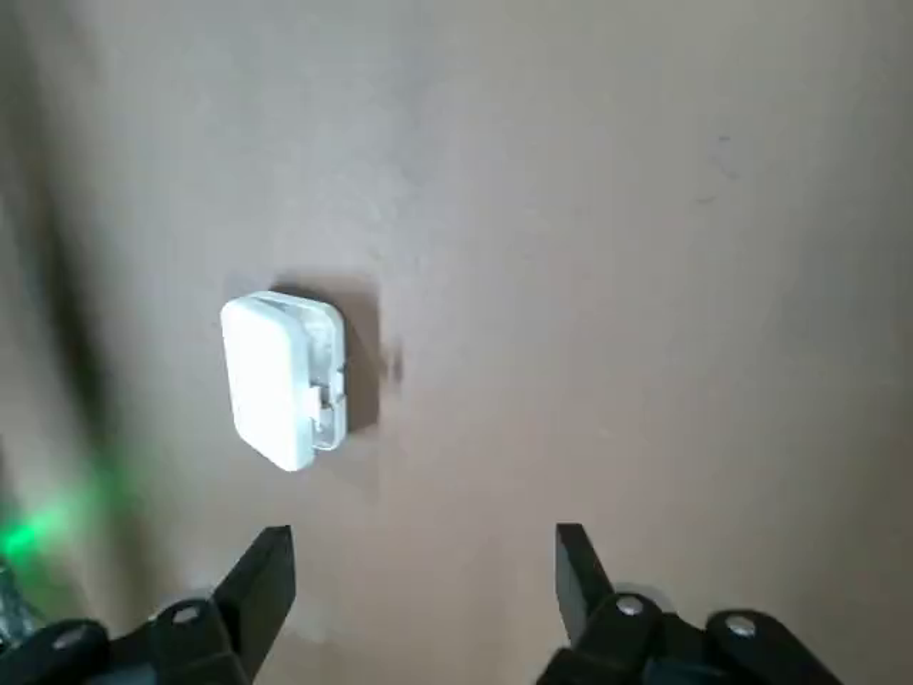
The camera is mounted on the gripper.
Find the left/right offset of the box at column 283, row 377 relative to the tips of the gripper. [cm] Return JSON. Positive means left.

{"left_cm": 10.2}

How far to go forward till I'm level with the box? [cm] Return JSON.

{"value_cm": 19.3}

